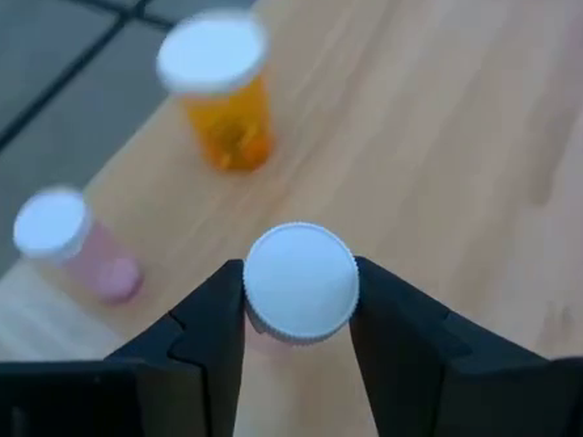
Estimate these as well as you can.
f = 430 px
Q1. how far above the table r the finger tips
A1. Approximately 7.9 centimetres

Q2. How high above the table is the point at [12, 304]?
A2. Approximately 0.0 centimetres

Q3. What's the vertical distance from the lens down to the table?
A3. Approximately 18.4 centimetres

